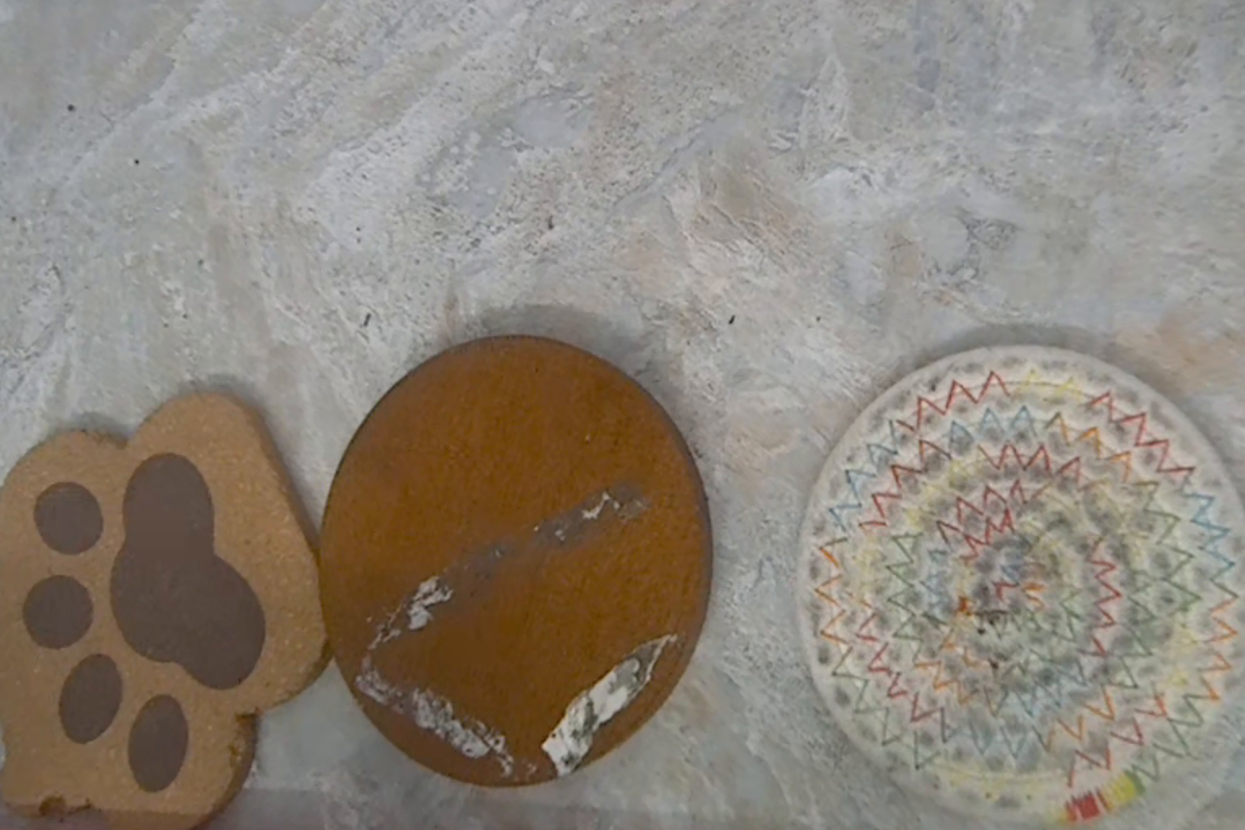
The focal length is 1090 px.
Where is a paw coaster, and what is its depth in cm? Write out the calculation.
Position in the image: (143, 613)
Edge pixels: (79, 431), (200, 824)
Size in pixels = sqrt((200 - 79)^2 + (824 - 431)^2) = 411 px
Real size: about 11.6 cm
Depth = focal length * real size / size in pixels = 1090 * 11.6 / 411 = 30.8 cm
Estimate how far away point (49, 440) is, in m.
0.34
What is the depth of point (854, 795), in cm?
27.3
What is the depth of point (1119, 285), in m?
0.27
